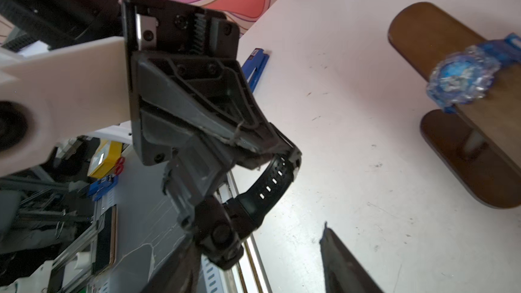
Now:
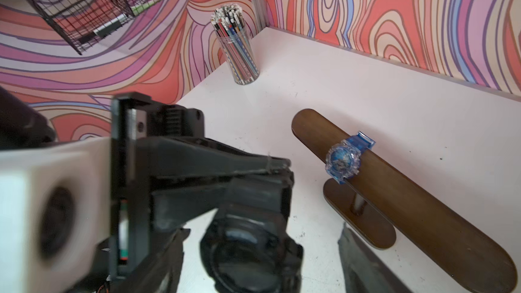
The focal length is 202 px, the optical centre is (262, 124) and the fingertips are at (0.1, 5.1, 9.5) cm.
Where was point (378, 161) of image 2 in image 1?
out of view
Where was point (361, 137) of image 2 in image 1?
[511, 42]
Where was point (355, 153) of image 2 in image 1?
[488, 66]
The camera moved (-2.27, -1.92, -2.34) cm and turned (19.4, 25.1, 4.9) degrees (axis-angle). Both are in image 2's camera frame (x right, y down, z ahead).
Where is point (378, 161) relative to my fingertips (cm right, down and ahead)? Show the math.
Same point in image 1: out of view, so can't triangulate
Estimated depth: about 23.3 cm
Right of the camera: about 13.4 cm
Down from the camera: about 4.0 cm
Offset = (right, down, depth) - fingertips = (13.4, 4.0, 23.3) - (0.1, 5.1, 9.5) = (13.3, -1.1, 13.8) cm
Between the fingers? no
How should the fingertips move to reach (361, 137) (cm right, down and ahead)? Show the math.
Same point in image 1: (511, 42)
Lens distortion: small, but non-square pixels can throw off triangulation
Estimated depth: about 25.8 cm
Right of the camera = (x - centre x) * depth / focal length = (361 - 262) * 25.8 / 202 = 12.6 cm
Down from the camera = (y - centre y) * depth / focal length = (137 - 124) * 25.8 / 202 = 1.7 cm
Offset = (right, down, depth) - fingertips = (12.6, 1.7, 25.8) - (0.1, 5.1, 9.5) = (12.5, -3.4, 16.3) cm
Between the fingers? no
